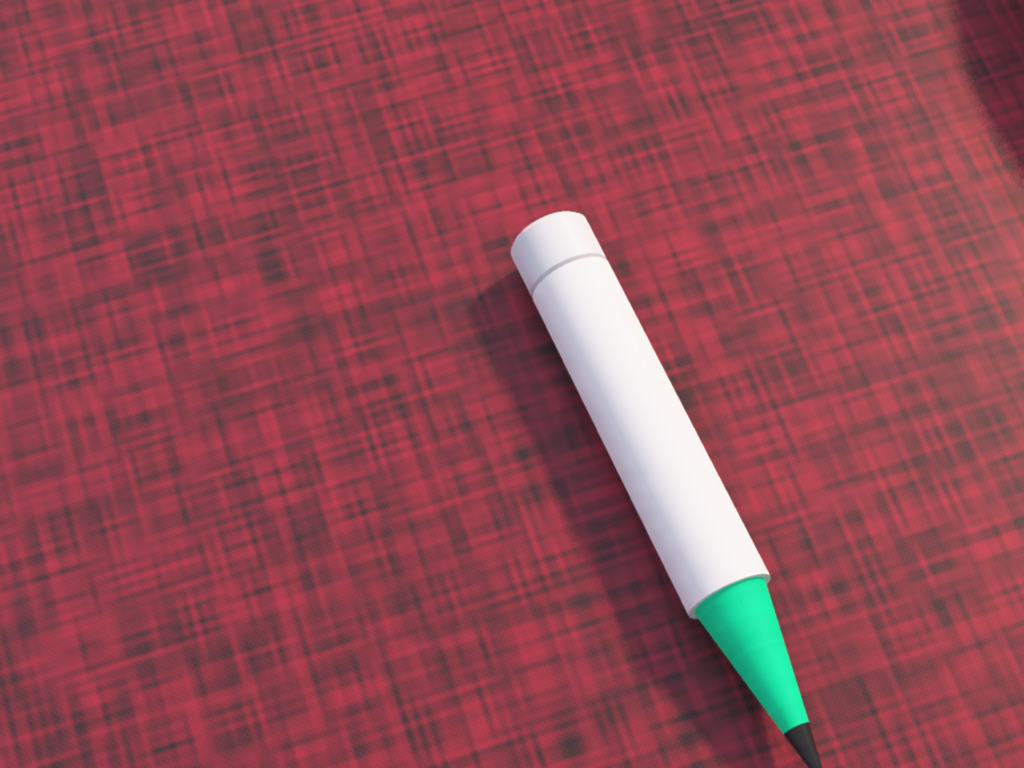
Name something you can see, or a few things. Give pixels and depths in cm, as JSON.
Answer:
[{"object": "marker", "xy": [661, 461], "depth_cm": 36.2}]

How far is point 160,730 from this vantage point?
1.173 feet

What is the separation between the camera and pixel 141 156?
1.343 feet

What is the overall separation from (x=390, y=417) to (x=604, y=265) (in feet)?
0.167

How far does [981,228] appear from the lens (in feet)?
1.317

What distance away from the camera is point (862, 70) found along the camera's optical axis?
418 millimetres

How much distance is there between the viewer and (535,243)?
1.256 feet

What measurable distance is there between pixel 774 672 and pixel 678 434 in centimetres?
4.7

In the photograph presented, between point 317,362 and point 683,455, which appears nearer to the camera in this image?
point 683,455

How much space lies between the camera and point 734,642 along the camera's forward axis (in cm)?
35.2

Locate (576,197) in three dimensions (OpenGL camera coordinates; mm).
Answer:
(13, 38, -405)

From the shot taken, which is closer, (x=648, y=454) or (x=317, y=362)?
(x=648, y=454)

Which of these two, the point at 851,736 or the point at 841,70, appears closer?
the point at 851,736

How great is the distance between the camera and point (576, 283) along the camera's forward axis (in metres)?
0.378

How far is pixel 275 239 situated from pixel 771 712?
139 mm

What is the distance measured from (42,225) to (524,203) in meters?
0.099

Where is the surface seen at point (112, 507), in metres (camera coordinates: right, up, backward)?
(-0.076, -0.024, -0.376)

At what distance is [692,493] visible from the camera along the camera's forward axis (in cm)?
35.9
